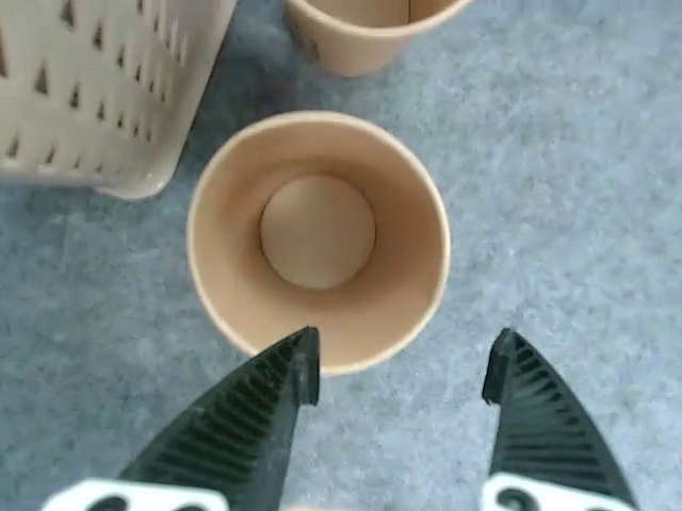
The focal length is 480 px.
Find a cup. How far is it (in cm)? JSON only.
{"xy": [318, 229], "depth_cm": 22.1}
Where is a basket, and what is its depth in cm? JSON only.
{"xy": [104, 77], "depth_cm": 12.9}
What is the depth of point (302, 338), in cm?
12.0
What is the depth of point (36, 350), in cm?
21.1
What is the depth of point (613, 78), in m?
0.232
